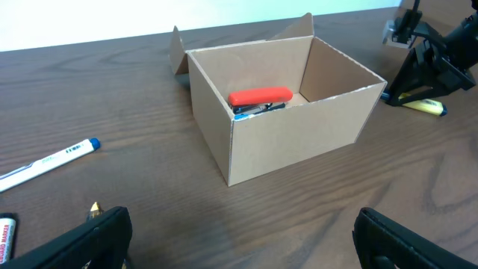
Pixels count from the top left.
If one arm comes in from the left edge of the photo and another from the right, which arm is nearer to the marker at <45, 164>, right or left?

left

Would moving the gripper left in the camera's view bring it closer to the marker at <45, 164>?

yes

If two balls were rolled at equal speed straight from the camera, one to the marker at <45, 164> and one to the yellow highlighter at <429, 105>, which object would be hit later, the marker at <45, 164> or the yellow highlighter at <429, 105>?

the yellow highlighter

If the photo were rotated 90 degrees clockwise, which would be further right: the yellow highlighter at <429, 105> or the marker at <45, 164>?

the yellow highlighter

